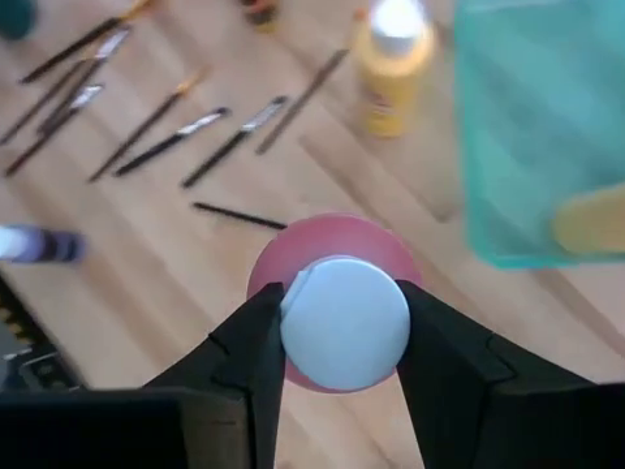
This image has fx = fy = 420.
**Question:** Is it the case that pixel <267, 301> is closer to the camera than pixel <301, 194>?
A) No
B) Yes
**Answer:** B) Yes

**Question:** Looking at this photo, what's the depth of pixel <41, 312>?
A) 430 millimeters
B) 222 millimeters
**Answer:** A) 430 millimeters

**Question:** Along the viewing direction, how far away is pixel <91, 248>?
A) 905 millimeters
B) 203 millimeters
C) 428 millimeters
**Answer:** C) 428 millimeters

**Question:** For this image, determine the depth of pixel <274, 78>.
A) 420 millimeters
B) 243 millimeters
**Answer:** A) 420 millimeters

